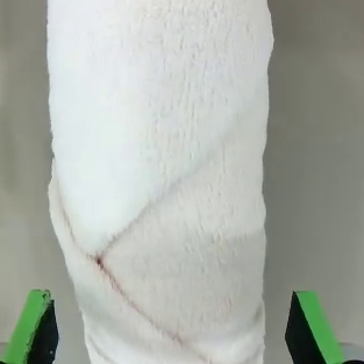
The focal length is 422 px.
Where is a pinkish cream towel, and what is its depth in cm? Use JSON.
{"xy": [160, 150], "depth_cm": 11.4}
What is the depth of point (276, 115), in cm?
17.8
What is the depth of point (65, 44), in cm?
11.3
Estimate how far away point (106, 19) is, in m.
0.10
